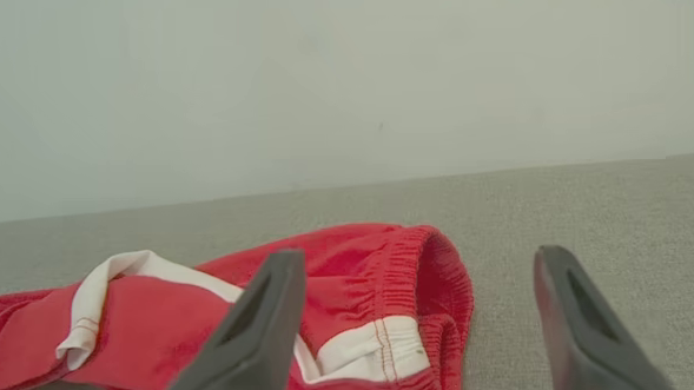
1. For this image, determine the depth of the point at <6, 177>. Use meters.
~0.816 meters.
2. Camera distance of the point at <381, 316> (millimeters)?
~233 millimeters.
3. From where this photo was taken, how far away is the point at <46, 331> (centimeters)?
~31.5 centimeters.
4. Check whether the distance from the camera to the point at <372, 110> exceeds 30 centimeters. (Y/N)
Y.
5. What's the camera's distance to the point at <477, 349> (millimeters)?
~285 millimeters.
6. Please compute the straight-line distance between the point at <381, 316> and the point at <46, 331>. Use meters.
~0.188 meters.
